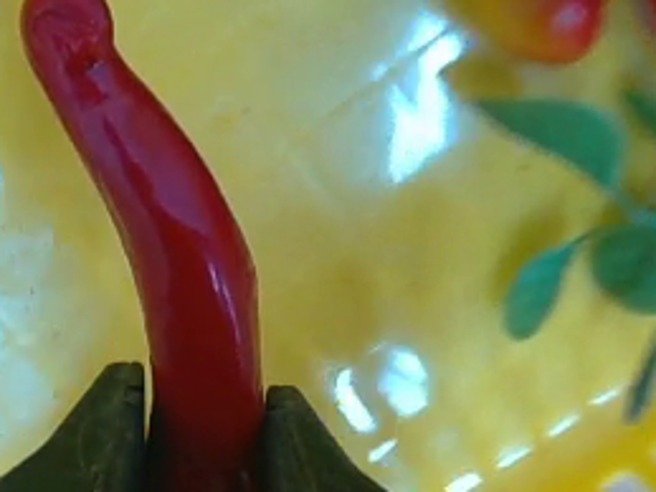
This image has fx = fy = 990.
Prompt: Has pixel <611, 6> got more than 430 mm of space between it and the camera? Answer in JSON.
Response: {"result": false}

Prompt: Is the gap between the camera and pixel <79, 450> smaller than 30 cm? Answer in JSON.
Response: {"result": true}

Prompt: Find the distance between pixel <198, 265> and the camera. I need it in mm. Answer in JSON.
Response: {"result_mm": 116}

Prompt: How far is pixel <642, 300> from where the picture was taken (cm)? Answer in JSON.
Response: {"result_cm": 21.9}

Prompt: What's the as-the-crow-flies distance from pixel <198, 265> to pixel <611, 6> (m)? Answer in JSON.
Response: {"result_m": 0.112}

